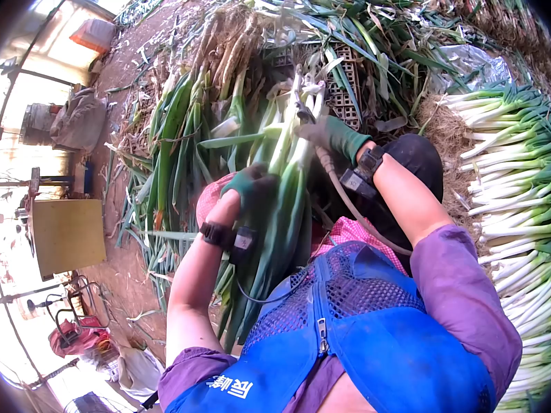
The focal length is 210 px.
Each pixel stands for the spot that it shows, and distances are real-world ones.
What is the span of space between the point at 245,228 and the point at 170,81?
53.4cm

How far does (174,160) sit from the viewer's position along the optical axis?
0.587 meters

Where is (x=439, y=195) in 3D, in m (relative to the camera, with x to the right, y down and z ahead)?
(0.344, -0.026, 0.347)

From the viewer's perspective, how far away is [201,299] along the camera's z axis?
0.326 metres

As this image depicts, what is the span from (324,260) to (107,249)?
183.4cm

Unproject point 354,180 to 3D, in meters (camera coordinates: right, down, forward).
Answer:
(0.141, -0.046, 0.359)

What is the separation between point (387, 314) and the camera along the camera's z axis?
19.5 centimetres

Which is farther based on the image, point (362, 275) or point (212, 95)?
point (212, 95)

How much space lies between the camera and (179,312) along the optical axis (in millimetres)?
283

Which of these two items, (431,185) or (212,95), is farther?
(212,95)

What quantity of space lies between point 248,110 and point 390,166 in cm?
46.8

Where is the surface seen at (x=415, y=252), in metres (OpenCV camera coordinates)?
(0.208, 0.067, 0.260)

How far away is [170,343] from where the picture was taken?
0.232m

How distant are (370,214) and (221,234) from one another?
1.019 ft

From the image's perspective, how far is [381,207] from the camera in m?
0.362

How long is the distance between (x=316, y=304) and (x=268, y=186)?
248mm

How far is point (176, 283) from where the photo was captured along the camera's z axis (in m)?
0.315

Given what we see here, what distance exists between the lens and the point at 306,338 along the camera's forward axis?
0.201m

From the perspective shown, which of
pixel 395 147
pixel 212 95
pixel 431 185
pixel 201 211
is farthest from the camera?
pixel 212 95

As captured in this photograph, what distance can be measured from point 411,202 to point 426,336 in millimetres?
204

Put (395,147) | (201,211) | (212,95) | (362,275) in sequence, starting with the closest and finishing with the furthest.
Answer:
(362,275), (395,147), (201,211), (212,95)

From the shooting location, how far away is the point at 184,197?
26.10 inches

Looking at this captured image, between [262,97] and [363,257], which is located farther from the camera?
[262,97]
